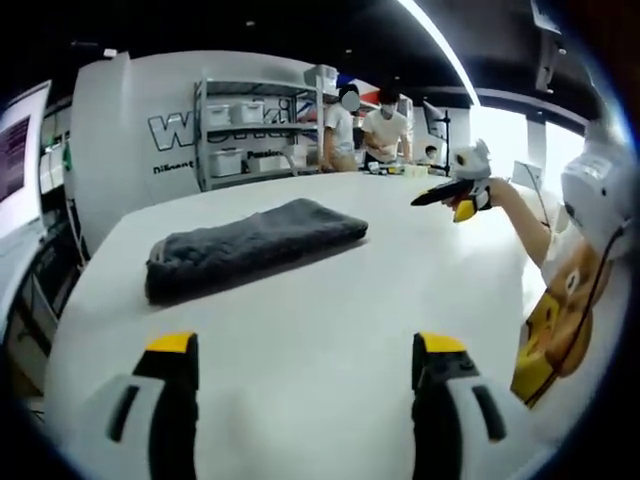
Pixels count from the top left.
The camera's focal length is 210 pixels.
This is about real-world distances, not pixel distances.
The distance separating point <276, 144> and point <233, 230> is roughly 270.3 centimeters.
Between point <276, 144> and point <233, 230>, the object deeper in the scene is point <276, 144>.
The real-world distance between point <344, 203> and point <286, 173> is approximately 203.0 centimeters.
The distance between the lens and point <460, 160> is 32.3 centimeters.
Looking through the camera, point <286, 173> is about 248.3 centimeters away.
